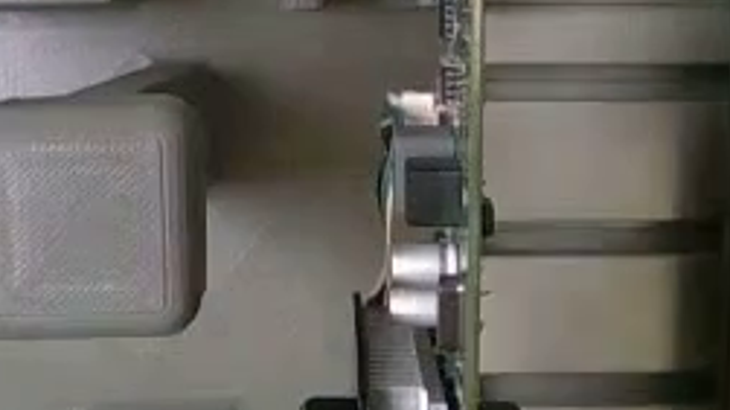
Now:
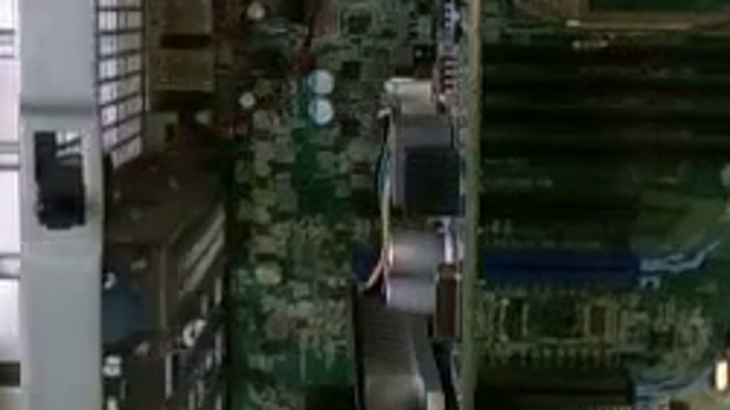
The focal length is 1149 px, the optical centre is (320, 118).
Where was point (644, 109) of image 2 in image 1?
out of view
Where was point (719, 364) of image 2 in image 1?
out of view
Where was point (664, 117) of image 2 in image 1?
out of view
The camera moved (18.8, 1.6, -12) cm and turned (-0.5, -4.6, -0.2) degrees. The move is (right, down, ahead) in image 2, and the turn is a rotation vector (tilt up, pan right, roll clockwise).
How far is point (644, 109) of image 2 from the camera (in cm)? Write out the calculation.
In image 1: out of view, so can't triangulate
Estimated depth ≈ 36.6 cm
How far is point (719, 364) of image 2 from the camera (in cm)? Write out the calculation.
In image 1: out of view, so can't triangulate
Estimated depth ≈ 37.3 cm
